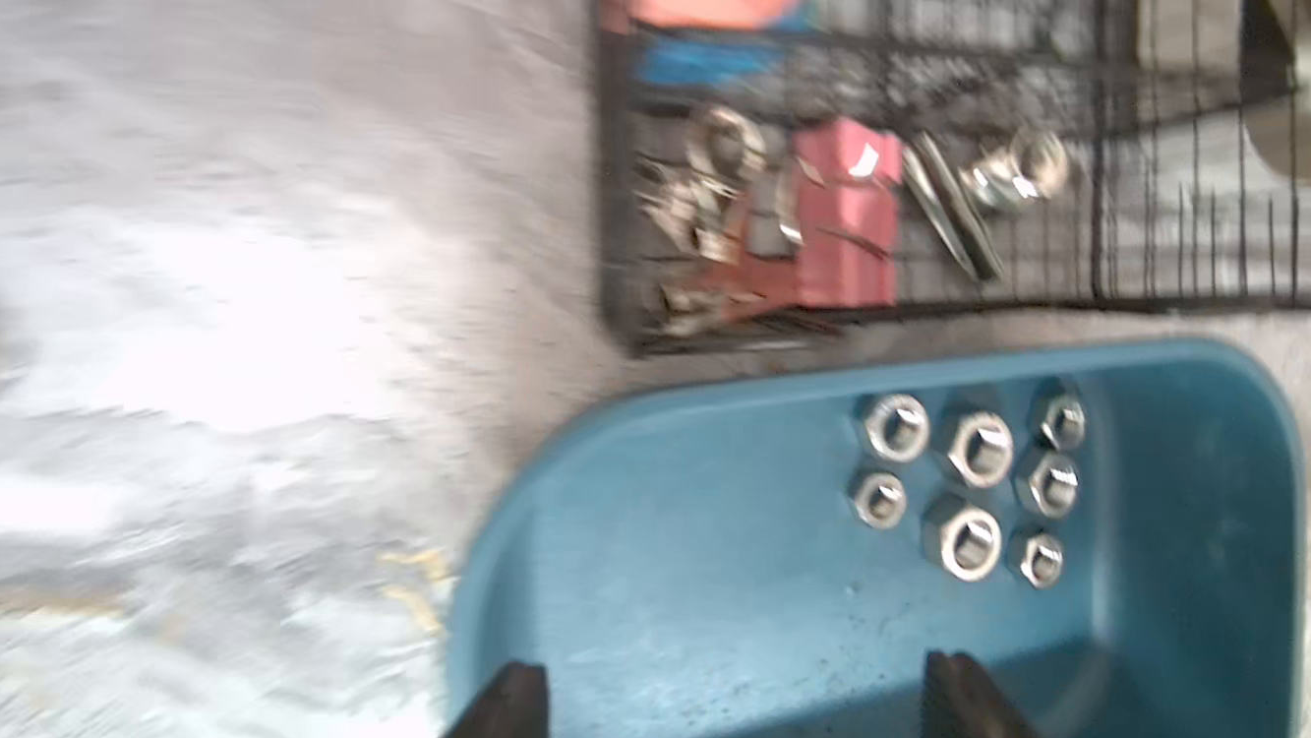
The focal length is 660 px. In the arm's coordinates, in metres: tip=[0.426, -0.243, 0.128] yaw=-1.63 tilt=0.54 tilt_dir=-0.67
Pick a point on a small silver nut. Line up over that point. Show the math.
Small silver nut: at (959, 526)
Where the gripper would land: (618, 476)
Offset right in the image ~ 0.113 m
Offset up in the image ~ -0.024 m
Image right, in the arm's axes = (cos(yaw), sin(yaw)) = (cos(-1.63), sin(-1.63)) = (-0.059, -0.998)
Image up, in the arm's axes = (-sin(yaw), cos(yaw)) = (0.998, -0.059)
Move = offset right * image right + offset up * image up = 0.113 * (-0.059, -0.998) + (-0.024) * (0.998, -0.059) = (-0.031, -0.111) m
New position = tip + move = (0.426, -0.243) + (-0.031, -0.111) = (0.395, -0.354) m
Length of the move = sqrt((-0.031)**2 + (-0.111)**2) = 0.115 m
Lined up already (within 0.02 m)? 0.115 >= 0.02, so no
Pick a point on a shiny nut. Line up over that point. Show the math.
Shiny nut: at (1050, 477)
Where the gripper would land: (618, 476)
Offset right in the image ~ 0.159 m
Offset up in the image ~ -0.016 m
Image right, in the arm's axes = (cos(yaw), sin(yaw)) = (cos(-1.63), sin(-1.63)) = (-0.059, -0.998)
Image up, in the arm's axes = (-sin(yaw), cos(yaw)) = (0.998, -0.059)
Move = offset right * image right + offset up * image up = 0.159 * (-0.059, -0.998) + (-0.016) * (0.998, -0.059) = (-0.025, -0.158) m
New position = tip + move = (0.426, -0.243) + (-0.025, -0.158) = (0.401, -0.401) m
Length of the move = sqrt((-0.025)**2 + (-0.158)**2) = 0.160 m
Lined up already (within 0.02 m)? 0.160 >= 0.02, so no
